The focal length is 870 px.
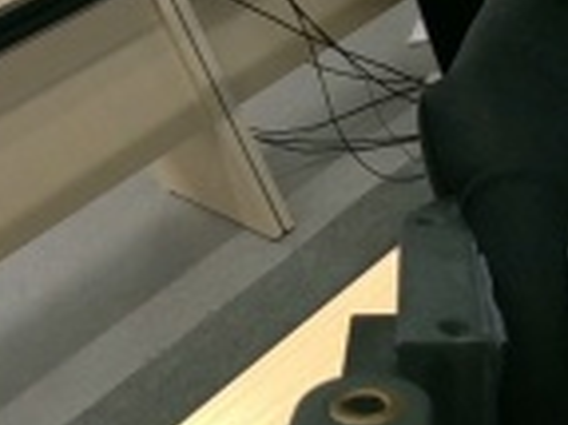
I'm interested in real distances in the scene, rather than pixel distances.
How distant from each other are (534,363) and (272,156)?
89.35 inches

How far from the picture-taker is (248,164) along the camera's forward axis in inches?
74.86

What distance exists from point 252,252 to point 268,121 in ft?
2.072

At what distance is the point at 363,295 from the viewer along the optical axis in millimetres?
631

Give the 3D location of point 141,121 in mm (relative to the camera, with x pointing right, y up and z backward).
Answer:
(-269, 179, -1766)

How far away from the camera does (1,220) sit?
1666 mm

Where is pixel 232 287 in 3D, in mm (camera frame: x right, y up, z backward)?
(-101, -163, -1907)

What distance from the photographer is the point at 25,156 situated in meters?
1.660

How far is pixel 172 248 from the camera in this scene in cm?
216.4

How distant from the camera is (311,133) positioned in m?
2.358

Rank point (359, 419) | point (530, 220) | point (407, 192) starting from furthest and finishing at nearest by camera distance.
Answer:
point (407, 192)
point (530, 220)
point (359, 419)

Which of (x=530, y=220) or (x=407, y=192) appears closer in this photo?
(x=530, y=220)

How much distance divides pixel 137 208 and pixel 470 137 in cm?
232.8

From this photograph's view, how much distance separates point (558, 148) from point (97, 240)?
89.83 inches

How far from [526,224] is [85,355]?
74.56 inches

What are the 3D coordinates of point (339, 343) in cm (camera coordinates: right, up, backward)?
(4.0, -9.0, -59.6)

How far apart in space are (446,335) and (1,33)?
109.9 cm

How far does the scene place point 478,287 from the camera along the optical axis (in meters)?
0.088

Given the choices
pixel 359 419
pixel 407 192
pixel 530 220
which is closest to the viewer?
pixel 359 419

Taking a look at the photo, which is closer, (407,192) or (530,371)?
(530,371)

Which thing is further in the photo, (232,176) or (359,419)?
(232,176)

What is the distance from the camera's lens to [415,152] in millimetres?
2072

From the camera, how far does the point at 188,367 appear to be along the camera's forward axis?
1.744 metres
